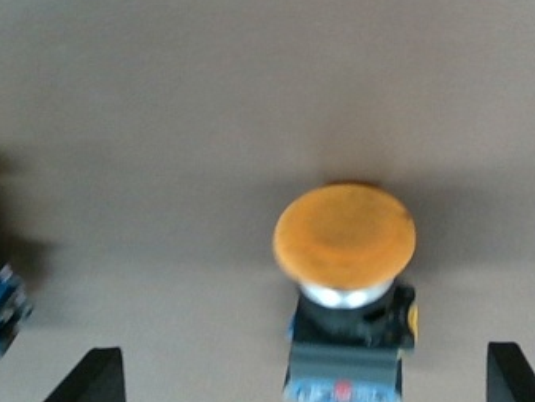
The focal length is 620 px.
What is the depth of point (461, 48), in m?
0.157
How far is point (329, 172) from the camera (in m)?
0.181
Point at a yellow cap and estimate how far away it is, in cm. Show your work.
Pixel: (345, 237)
Edge pixels: (273, 236), (415, 236)
Apparent size = 415 − 273 = 142 px
Actual size ≈ 3.8 cm
Depth = focal length × actual size / apparent size = 620 × 3.8 / 142 = 16.6 cm
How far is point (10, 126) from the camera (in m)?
0.182
